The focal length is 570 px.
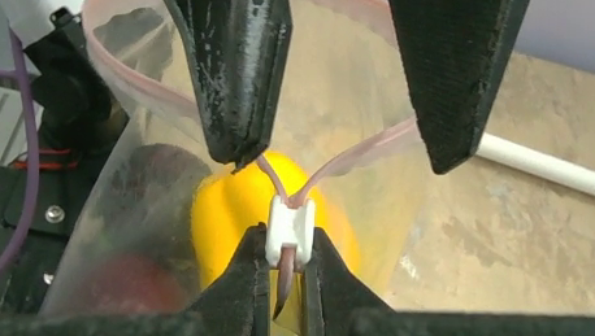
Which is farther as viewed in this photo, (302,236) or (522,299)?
(522,299)

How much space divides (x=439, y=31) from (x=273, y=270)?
0.066 m

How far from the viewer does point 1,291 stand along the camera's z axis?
1.288ft

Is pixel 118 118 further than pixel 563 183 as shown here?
No

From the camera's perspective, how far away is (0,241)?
408mm

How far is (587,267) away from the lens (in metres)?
0.567

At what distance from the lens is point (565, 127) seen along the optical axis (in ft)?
2.191

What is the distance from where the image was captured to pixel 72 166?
444 millimetres

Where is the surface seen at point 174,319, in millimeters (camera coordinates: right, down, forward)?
(-8, 9, 35)

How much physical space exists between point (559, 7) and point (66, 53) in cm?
59.0

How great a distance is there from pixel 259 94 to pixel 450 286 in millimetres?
455

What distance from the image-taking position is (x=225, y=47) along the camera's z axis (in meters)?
0.094

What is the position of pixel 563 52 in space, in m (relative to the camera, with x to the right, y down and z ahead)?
(0.353, -0.154, 0.740)

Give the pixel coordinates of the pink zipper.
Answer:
(359, 155)

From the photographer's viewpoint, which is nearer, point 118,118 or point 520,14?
point 520,14

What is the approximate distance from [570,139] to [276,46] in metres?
0.655

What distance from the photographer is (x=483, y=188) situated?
1.902 feet

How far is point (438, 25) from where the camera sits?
0.414 feet
